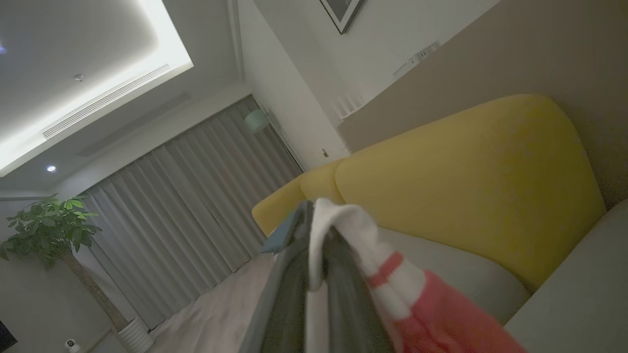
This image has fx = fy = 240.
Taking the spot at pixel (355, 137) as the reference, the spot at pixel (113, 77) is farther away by 1.7 feet.
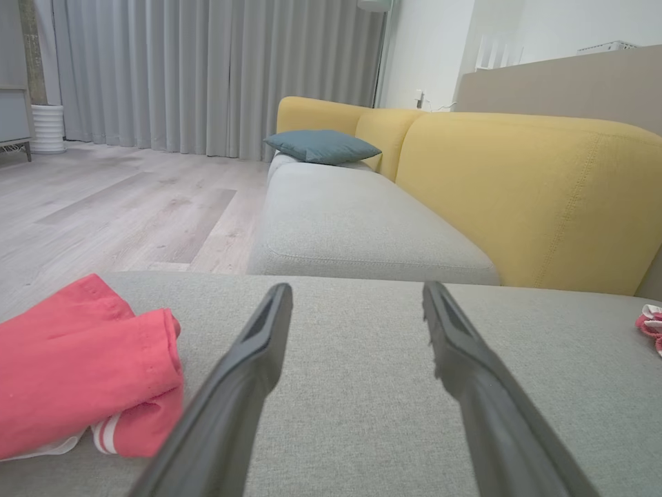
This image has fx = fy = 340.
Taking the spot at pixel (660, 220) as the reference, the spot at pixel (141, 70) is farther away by 8.6 feet.
